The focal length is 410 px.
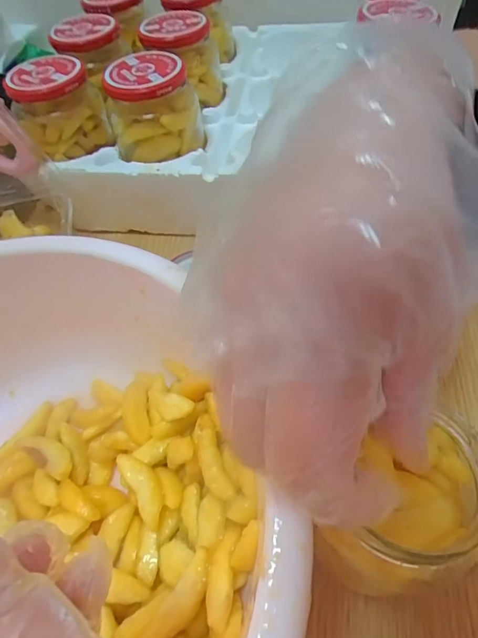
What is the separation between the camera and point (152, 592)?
0.750 feet

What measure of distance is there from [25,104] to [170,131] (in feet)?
0.422

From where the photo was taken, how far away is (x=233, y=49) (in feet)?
1.696

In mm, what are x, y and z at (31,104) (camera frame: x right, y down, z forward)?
(-181, -187, 358)

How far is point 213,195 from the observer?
1.233ft

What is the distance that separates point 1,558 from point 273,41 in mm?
593

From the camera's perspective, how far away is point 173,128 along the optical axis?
0.365m

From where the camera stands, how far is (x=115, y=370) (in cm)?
31.7

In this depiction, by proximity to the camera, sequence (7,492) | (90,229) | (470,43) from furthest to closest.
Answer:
(90,229) > (7,492) > (470,43)

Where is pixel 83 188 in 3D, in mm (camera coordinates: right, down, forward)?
(-148, -124, 392)

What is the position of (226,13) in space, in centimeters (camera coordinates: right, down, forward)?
(-1.5, -35.7, 48.2)

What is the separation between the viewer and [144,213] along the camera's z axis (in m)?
0.408

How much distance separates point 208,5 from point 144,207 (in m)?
0.247

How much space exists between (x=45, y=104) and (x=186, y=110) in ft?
0.401

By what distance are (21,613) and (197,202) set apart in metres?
0.348

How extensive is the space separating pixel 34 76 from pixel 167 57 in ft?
0.389

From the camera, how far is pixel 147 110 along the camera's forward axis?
35.1cm

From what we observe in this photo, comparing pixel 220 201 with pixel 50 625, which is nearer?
pixel 50 625

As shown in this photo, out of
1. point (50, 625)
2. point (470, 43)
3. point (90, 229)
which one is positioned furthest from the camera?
point (90, 229)

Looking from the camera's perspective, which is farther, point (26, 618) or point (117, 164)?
point (117, 164)

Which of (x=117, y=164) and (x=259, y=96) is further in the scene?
(x=259, y=96)

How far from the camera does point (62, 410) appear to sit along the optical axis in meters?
0.306

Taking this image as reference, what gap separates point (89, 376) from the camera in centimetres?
32.0
